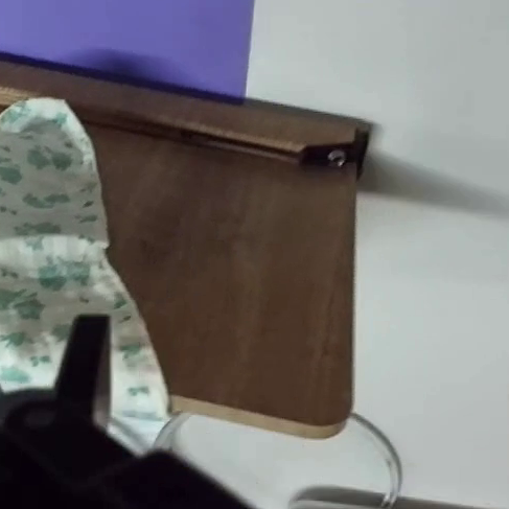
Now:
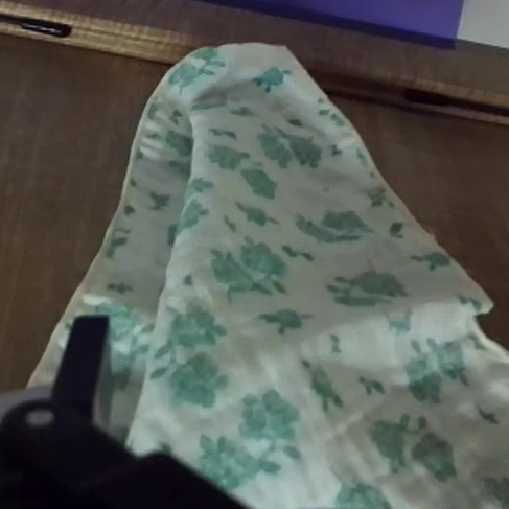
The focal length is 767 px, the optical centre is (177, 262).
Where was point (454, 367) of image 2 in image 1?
[80, 276]
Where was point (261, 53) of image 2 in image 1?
[51, 104]
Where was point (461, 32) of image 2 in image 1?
[249, 94]
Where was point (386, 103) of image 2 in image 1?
[169, 138]
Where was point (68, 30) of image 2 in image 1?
out of view
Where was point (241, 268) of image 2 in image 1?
out of view
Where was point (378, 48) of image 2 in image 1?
[173, 102]
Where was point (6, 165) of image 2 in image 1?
out of view
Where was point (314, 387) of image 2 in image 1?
out of view
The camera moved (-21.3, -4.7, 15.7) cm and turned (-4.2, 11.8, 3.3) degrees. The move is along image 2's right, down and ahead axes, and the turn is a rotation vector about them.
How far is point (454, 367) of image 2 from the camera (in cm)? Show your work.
Match in image 1: (80, 276)
Lens distortion: small
With the camera's turn undone = (80, 276) rotated by (4.2, -11.8, -3.3) degrees = (-88, 229)
Disparity in x = -88 - 454 = -542 px
Pixels from centre = -88 - 177 = -265 px
Depth = (focal length * move right - pixels from centre * move ahead) / disparity = (767 * (-21.3) - (-265) * 15.7) / (-542) = (-16337.1 - (-4160.5)) / (-542) = -12176.6 / (-542) = 22.5 cm
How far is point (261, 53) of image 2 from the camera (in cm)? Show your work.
Match in image 1: (51, 104)
Lens distortion: small
With the camera's turn undone = (51, 104) rotated by (4.2, -11.8, -3.3) degrees = (-135, 46)
Disparity in x = -135 - 261 = -396 px
Pixels from centre = -135 - 177 = -312 px
Depth = (focal length * move right - pixels from centre * move ahead) / disparity = (767 * (-21.3) - (-312) * 15.7) / (-396) = (-16337.1 - (-4898.4)) / (-396) = -11438.7 / (-396) = 28.9 cm
